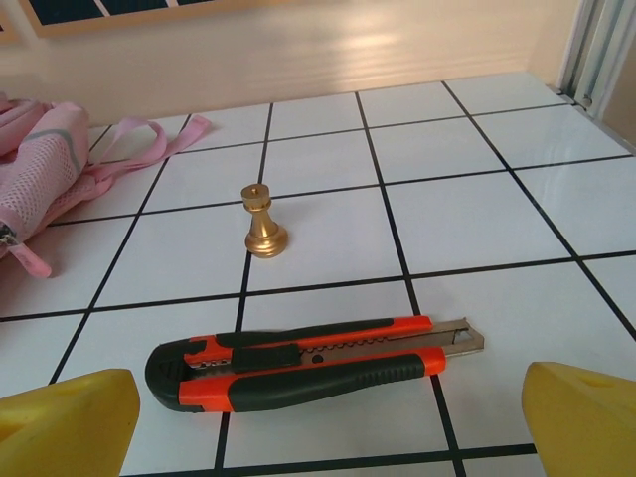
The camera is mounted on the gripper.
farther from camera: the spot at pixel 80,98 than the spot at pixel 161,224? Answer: Yes.
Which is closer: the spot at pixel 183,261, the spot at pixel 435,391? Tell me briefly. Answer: That's the spot at pixel 435,391.
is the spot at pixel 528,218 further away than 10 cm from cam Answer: Yes.
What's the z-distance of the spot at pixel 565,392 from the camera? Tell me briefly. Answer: I'd say 7.7 cm.
